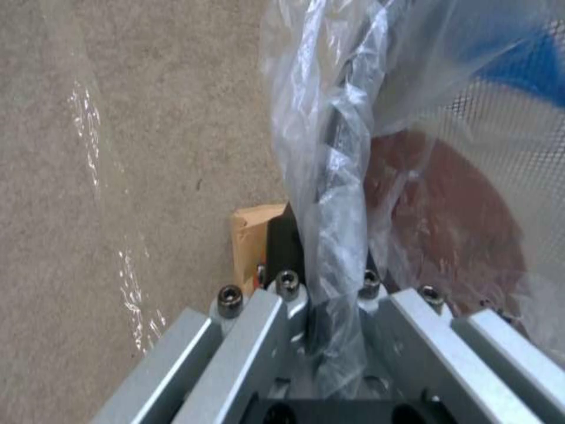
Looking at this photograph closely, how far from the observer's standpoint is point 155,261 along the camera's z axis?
374mm

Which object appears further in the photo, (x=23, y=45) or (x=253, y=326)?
(x=23, y=45)

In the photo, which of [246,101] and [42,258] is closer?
[42,258]

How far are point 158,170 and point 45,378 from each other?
0.723 feet

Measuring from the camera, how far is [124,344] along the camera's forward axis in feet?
1.121

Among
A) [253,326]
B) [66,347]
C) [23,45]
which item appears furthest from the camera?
[23,45]

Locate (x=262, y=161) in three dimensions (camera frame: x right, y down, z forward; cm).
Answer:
(-3.2, -5.7, 45.3)

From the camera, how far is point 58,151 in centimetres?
37.5

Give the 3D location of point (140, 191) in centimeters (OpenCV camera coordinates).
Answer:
(-19.3, -1.9, 39.1)

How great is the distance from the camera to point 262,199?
436 millimetres

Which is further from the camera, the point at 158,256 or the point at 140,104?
the point at 140,104

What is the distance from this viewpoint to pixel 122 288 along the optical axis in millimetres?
356

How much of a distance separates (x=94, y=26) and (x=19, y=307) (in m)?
0.311

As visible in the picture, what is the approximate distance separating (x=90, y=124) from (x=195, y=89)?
0.151 metres

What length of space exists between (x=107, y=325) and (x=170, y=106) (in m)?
0.243

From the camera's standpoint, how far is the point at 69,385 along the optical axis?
0.319m

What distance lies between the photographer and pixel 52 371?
31.8cm

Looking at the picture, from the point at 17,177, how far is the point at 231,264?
27.7 cm

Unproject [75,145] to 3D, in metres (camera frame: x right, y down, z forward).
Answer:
(-0.277, -0.064, 0.383)

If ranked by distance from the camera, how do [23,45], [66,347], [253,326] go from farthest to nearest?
[23,45] > [66,347] > [253,326]

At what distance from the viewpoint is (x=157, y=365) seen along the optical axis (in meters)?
0.068

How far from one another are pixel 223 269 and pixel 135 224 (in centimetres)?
12.4

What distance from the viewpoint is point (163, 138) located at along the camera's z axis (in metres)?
0.420
